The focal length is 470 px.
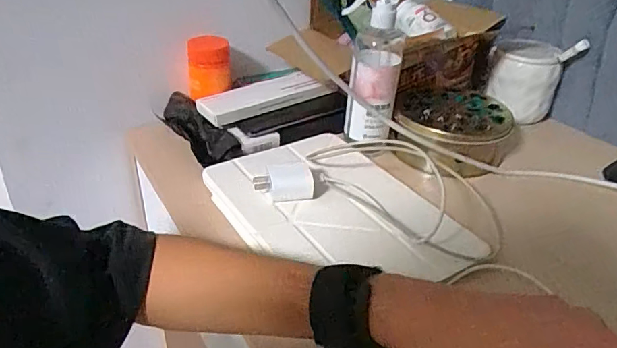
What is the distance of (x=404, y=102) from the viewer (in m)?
0.65

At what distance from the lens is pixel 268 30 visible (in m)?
0.59

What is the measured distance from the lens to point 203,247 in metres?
0.33

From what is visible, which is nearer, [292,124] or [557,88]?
[292,124]

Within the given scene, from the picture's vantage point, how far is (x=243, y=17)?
0.56 meters

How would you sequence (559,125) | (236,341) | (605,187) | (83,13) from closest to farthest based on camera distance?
1. (236,341)
2. (605,187)
3. (83,13)
4. (559,125)

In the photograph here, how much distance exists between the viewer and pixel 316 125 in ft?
1.96

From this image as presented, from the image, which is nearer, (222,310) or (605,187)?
(222,310)

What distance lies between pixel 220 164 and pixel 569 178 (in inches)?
15.63

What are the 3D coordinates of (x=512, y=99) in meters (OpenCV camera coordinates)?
(0.276, -0.101, 0.660)

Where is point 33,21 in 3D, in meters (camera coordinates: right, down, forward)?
(-0.383, -0.212, 0.645)

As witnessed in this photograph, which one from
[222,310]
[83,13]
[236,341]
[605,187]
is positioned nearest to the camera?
[222,310]

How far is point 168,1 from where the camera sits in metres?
0.54

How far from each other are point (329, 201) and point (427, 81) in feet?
0.87

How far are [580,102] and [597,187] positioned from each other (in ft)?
0.53

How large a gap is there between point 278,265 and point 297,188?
6.90 inches

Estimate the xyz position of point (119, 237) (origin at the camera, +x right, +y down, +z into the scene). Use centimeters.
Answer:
(-13.3, 4.5, 32.8)

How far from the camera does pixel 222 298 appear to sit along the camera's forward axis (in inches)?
11.77

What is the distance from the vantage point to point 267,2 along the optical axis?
53.3 centimetres

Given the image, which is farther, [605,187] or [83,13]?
[83,13]

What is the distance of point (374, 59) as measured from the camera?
0.54m

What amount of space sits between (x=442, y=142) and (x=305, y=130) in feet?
0.53

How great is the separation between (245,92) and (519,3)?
15.91 inches
